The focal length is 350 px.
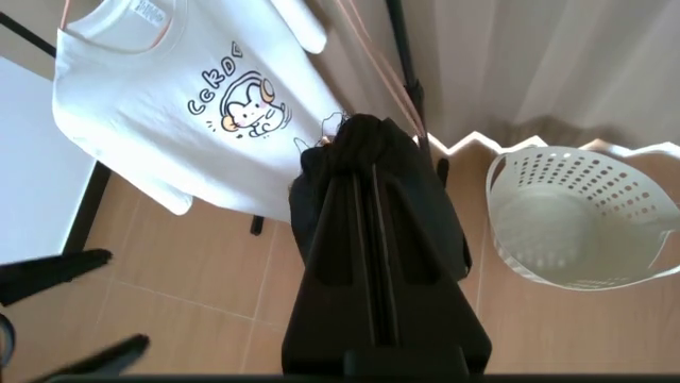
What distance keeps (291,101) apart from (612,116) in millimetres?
926

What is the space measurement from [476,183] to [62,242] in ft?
6.888

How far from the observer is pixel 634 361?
3.453 ft

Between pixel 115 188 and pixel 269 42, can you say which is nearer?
pixel 269 42

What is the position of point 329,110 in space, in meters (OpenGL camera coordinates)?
(-0.026, 0.243, -1.027)

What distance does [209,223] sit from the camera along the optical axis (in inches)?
65.59

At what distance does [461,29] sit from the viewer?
78.8 centimetres

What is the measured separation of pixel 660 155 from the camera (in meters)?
1.209

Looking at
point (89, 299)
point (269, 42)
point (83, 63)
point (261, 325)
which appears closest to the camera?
point (83, 63)

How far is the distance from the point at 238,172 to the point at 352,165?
0.790 m

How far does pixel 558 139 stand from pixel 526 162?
0.931 ft

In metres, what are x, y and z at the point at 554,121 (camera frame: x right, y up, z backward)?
(0.718, 0.237, -1.159)

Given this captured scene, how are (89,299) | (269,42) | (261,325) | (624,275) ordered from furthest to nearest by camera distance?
(89,299)
(261,325)
(624,275)
(269,42)

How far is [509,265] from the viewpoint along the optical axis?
1.114 m

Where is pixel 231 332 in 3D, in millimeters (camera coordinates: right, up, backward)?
(-453, -587, -1468)

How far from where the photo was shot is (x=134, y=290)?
1.686m

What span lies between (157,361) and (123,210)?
81.2 centimetres

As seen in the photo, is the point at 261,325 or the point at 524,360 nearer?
the point at 524,360

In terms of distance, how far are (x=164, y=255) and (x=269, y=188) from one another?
100.0cm

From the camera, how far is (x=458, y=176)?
1385mm

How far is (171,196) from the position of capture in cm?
70.2

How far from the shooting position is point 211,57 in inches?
25.33
